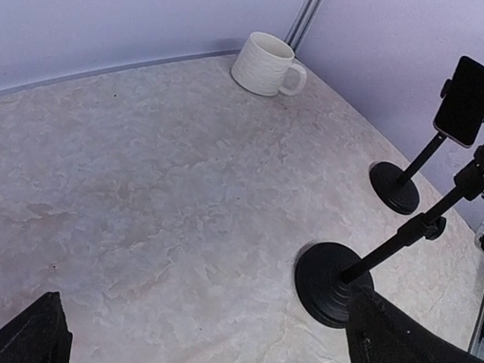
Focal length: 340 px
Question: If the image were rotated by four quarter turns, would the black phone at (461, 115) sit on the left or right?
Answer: Right.

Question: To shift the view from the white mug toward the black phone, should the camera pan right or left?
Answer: Right.

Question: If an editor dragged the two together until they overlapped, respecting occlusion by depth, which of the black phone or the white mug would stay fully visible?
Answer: The black phone.

